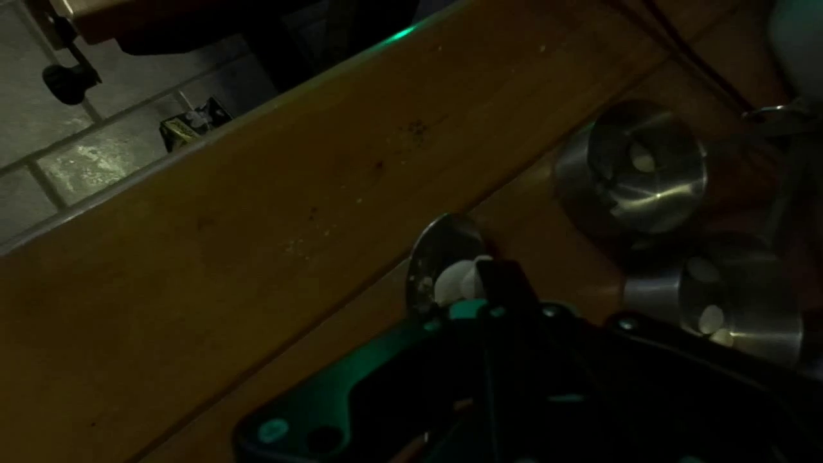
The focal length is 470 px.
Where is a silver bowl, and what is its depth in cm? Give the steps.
Position in the image: (630, 168)
Edge pixels: (572, 221), (690, 131)
Size in the image = √((690 − 572)² + (221 − 131)²) = 148 px
Actual size ≈ 6.8 cm
Distance from the camera = focal length × actual size ÷ size in the image = 470 × 6.8 ÷ 148 = 21.6 cm
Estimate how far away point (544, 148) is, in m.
0.227
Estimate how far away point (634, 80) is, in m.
0.251
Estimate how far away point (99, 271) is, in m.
0.164
